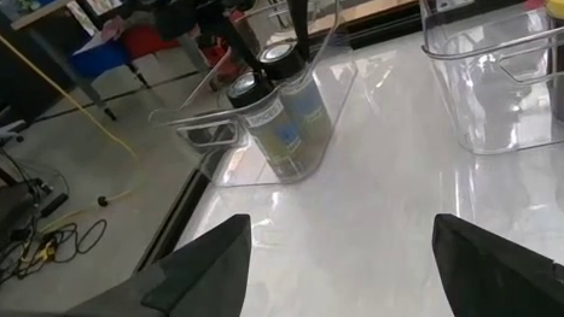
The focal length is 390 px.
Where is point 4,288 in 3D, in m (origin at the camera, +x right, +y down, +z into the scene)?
(-1.604, 0.756, 2.347)

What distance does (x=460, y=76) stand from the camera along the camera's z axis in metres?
0.28

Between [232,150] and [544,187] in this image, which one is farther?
[232,150]

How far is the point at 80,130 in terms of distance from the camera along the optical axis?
155.24 inches

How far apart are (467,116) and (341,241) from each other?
0.482 ft

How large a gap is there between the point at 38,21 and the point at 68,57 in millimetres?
338

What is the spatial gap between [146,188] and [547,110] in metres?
2.47

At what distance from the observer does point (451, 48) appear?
1.539 ft

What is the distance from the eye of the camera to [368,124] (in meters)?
0.43

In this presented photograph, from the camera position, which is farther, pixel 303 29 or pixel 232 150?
pixel 232 150

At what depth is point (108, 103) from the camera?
4164 millimetres

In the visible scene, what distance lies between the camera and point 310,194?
0.39 meters

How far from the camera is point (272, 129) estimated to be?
0.39m

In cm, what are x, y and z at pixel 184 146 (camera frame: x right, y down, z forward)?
(-10.5, -1.3, 43.3)

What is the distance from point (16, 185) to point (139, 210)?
1.41m

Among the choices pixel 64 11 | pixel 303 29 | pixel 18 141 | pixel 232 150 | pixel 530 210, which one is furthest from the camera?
pixel 18 141

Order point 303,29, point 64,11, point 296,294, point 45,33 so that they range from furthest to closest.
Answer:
point 64,11
point 45,33
point 303,29
point 296,294

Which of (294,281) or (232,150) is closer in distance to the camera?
(294,281)

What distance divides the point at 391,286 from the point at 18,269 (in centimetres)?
278.0

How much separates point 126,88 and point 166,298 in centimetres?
449.3

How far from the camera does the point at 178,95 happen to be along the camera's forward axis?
138.34 inches

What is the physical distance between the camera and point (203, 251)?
0.267ft

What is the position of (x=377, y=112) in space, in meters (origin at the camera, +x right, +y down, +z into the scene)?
(0.109, -0.052, 0.440)
